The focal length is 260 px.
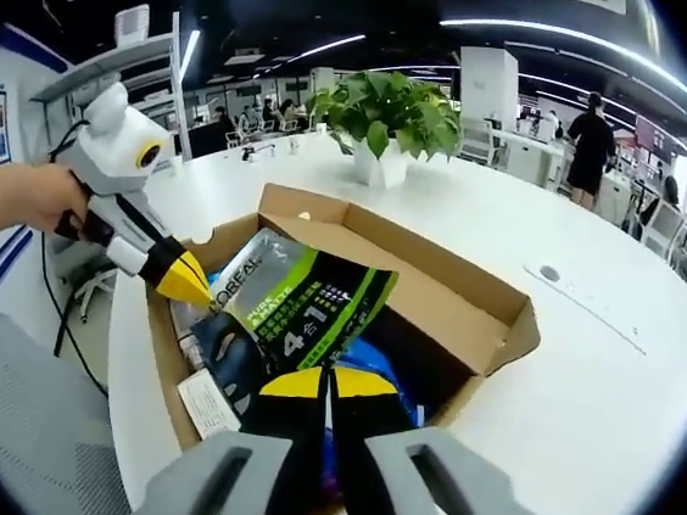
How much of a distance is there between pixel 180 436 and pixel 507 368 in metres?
0.278

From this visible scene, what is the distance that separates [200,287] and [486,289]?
282 millimetres

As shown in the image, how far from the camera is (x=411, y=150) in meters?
0.521

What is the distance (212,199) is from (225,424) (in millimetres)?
637

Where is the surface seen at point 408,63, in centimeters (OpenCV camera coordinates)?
(158.9, -446.1, 456.5)

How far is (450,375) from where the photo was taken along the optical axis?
0.137 metres

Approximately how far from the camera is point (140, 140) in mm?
130

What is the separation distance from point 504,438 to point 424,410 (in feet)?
0.318

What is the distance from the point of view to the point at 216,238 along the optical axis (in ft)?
0.900

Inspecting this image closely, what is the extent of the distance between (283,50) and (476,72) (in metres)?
4.177

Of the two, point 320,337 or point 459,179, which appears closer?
point 320,337

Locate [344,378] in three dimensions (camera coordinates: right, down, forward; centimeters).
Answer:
(0.1, 4.9, 9.5)

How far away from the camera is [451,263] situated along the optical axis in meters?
0.284

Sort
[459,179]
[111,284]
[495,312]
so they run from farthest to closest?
1. [111,284]
2. [459,179]
3. [495,312]

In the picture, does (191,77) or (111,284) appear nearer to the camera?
(111,284)

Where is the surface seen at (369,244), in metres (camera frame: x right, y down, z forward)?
(0.036, -0.019, 0.356)

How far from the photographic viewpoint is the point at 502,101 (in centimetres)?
358.2

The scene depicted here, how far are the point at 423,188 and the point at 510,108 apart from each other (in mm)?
5295

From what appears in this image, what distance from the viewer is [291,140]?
39.10 inches

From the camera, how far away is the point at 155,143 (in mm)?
143

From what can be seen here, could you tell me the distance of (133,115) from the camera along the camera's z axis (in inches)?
4.71

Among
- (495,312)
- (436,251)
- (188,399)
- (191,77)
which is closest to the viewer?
(188,399)

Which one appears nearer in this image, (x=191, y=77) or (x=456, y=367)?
(x=456, y=367)
